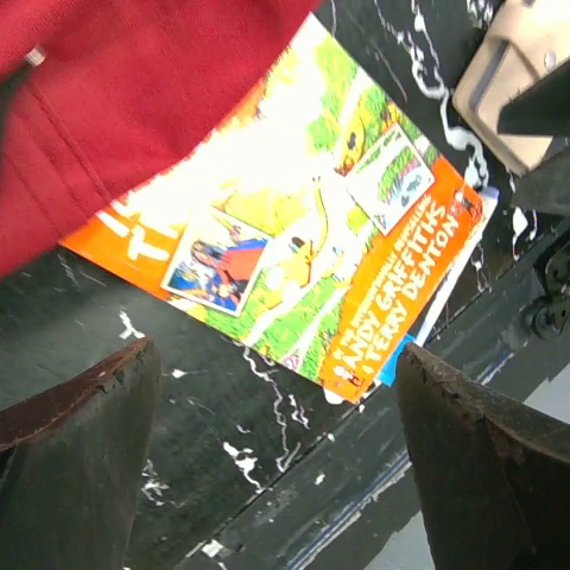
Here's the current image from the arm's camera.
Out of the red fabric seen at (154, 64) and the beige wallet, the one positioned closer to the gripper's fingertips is the red fabric.
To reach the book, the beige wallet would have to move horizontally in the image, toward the left.
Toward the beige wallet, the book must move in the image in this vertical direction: up.
